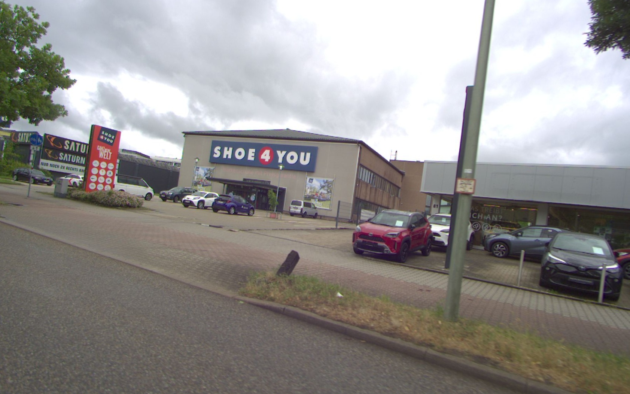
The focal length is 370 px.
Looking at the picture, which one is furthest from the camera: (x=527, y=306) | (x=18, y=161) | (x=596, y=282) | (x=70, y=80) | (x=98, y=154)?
(x=18, y=161)

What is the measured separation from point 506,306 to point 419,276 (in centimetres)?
256

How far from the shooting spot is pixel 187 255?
8550 millimetres

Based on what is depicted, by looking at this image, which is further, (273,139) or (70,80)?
(273,139)

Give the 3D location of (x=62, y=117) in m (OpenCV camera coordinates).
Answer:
(-11.91, -3.59, 17.75)

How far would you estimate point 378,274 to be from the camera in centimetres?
931

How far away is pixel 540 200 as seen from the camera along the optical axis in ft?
51.0

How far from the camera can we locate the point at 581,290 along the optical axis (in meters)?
9.14

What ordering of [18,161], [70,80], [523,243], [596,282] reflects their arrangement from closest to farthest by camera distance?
[596,282]
[523,243]
[70,80]
[18,161]

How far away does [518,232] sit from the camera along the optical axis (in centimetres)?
1545

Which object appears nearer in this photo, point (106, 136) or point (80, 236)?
point (80, 236)

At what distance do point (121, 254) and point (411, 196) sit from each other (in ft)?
214

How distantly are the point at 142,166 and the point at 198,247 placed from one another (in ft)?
201

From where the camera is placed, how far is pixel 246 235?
558 inches

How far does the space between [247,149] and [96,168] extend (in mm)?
32349

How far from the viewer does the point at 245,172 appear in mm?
54465

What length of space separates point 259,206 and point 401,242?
40.4 m

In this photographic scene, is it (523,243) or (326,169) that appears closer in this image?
(523,243)

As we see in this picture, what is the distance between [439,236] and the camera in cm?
1528

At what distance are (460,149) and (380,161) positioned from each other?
44.9m

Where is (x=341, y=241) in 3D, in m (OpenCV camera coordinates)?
(1.13, 1.82, 15.85)

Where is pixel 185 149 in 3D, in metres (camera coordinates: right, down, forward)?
(-20.77, -7.38, 59.90)

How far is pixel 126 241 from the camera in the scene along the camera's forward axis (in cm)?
961
